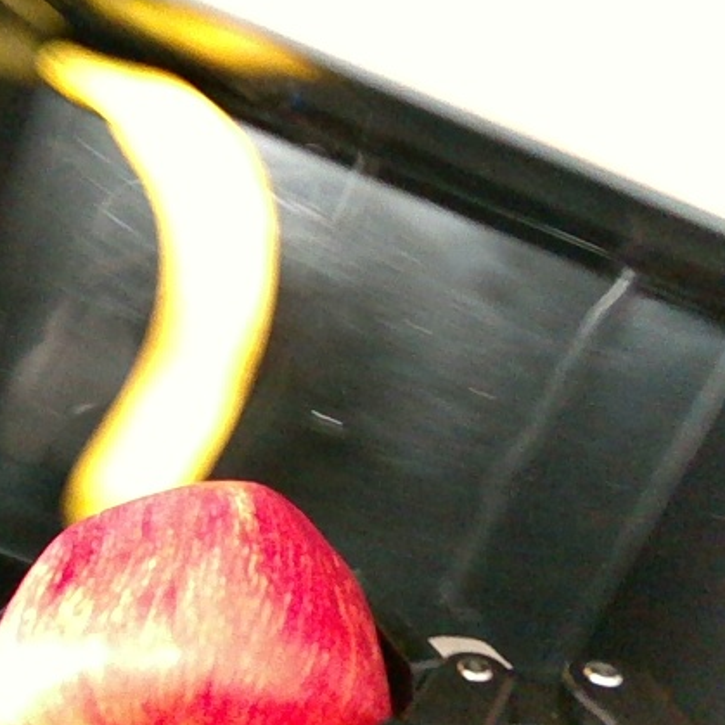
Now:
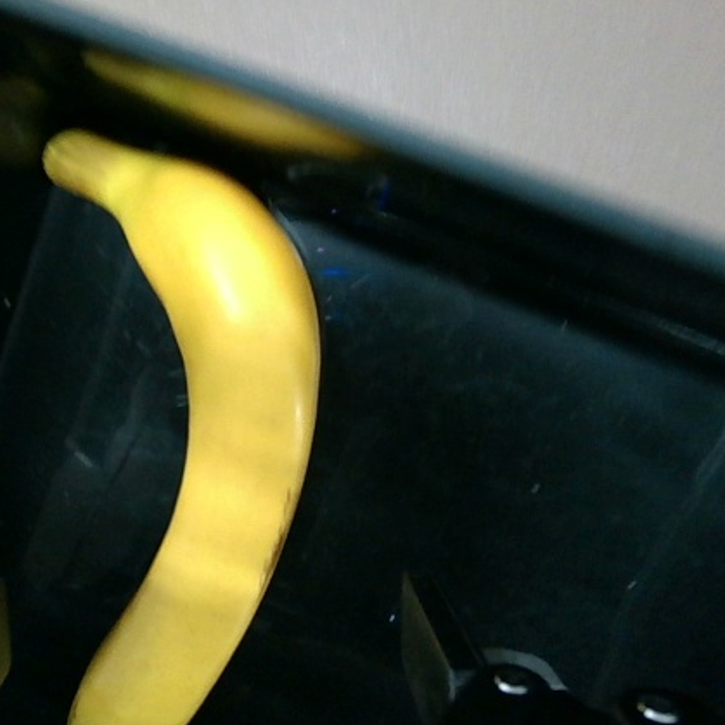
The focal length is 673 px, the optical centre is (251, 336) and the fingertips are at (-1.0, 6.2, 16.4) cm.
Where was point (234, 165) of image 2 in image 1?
[197, 78]
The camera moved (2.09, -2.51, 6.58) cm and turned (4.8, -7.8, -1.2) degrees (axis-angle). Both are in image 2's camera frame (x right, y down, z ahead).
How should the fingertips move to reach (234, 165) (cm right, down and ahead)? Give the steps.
Match in image 1: (197, 78)
Lens distortion: small
Corrected for the turn = (197, 78) rotated by (-4.8, 7.8, 1.2) degrees = (294, 141)
Shift in x = 294 - 234 = 60 px
Pixels from centre = 294 - 251 = 43 px
Depth = (focal length * move right - pixels from centre * move ahead) / shift = (673 * 2.09 - 43 * 6.58) / 60 = (1406.57 - 282.94) / 60 = 1123.63 / 60 = 18.7 cm
Right of the camera = (x - centre x) * depth / focal length = (234 - 251) * 18.7 / 673 = -0.5 cm
Down from the camera = (y - centre y) * depth / focal length = (165 - 336) * 18.7 / 673 = -4.8 cm
Offset = (right, down, depth) - fingertips = (-0.5, -4.8, 18.7) - (-1.0, 6.2, 16.4) = (0.5, -11.0, 2.3) cm
Between the fingers? no
